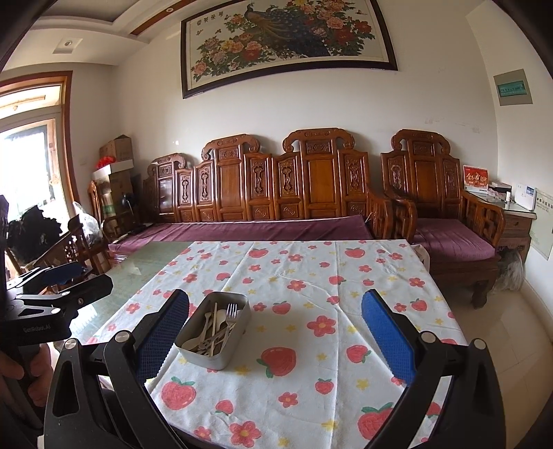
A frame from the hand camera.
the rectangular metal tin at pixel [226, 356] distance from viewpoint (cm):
38
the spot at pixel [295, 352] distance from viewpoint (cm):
41
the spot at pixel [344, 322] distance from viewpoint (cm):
47
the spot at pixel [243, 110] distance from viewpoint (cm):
149
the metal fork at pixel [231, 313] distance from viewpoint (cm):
51
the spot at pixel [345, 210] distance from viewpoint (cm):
145
